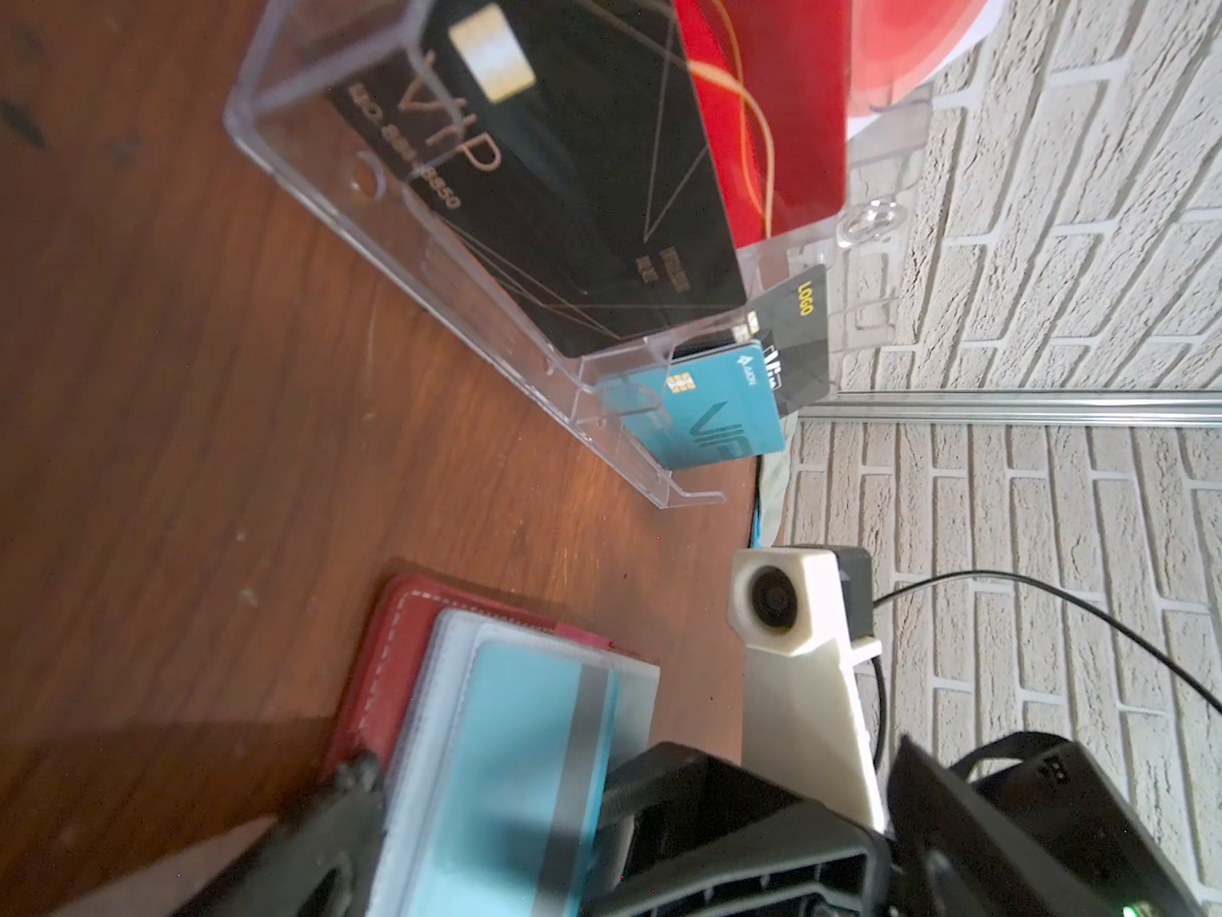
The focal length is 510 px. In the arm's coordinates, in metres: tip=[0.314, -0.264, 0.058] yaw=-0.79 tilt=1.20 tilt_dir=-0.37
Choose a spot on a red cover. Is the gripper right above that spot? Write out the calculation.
Red cover: at (414, 598)
Where the gripper would land: (461, 729)
Gap right in the image ≈ -0.005 m
Gap up in the image ≈ 0.028 m
Image right, in the arm's axes = (cos(yaw), sin(yaw)) = (cos(-0.79), sin(-0.79)) = (0.704, -0.710)
Image up, in the arm's axes = (-sin(yaw), cos(yaw)) = (0.710, 0.704)
Move = gap right × image right + gap up × image up = -0.005 × (0.704, -0.710) + 0.028 × (0.710, 0.704) = (0.016, 0.023) m
Target = tip + move = (0.314, -0.264) + (0.016, 0.023) = (0.330, -0.241) m
Length of the move = √(0.016² + 0.023²) = 0.028 m
Lined up (within 0.02 m)? 0.028 ≥ 0.02, so no
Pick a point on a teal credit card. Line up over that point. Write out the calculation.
Teal credit card: at (715, 422)
Where the gripper would land: (461, 729)
Gap right in the image ≈ 0.117 m
Gap up in the image ≈ 0.063 m
Image right, in the arm's axes = (cos(yaw), sin(yaw)) = (cos(-0.79), sin(-0.79)) = (0.704, -0.710)
Image up, in the arm's axes = (-sin(yaw), cos(yaw)) = (0.710, 0.704)
Move = gap right × image right + gap up × image up = 0.117 × (0.704, -0.710) + 0.063 × (0.710, 0.704) = (0.127, -0.039) m
Target = tip + move = (0.314, -0.264) + (0.127, -0.039) = (0.441, -0.303) m
Length of the move = √(0.127² + (-0.039)²) = 0.133 m
Lined up before the move (within 0.02 m)? 0.133 ≥ 0.02, so no
